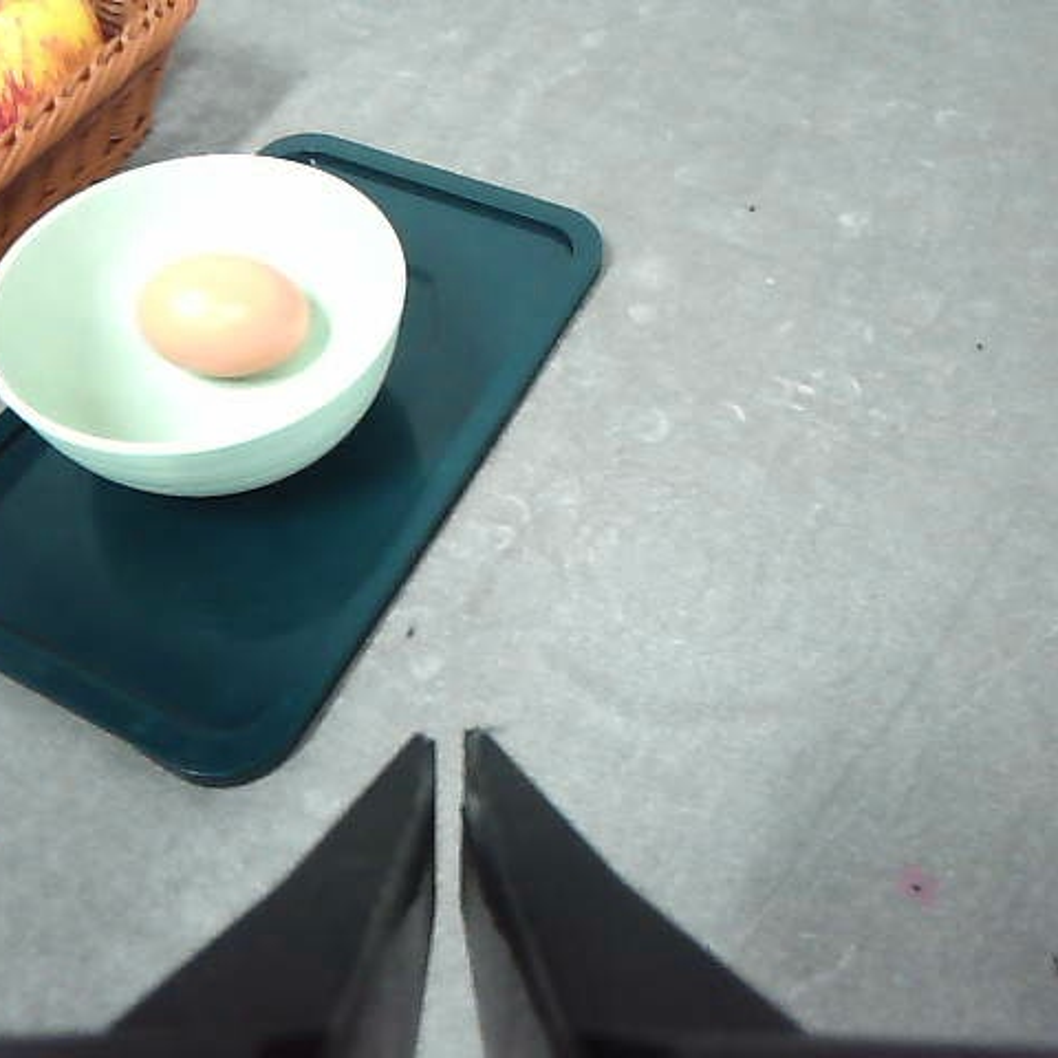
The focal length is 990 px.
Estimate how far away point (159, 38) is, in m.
0.40
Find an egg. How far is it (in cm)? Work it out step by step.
Position in the image: (219, 314)
Edges: (137, 316), (309, 316)
Size in pixels = 309 − 137 = 172 px
Physical size ≈ 5.9 cm
Distance = focal length × physical size ÷ size in pixels = 990 × 5.9 ÷ 172 = 34.0 cm
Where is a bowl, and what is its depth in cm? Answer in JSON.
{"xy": [142, 419], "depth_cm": 34.8}
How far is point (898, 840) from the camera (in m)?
0.28
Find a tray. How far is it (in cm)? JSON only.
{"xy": [199, 627], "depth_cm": 31.4}
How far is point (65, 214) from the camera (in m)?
0.34
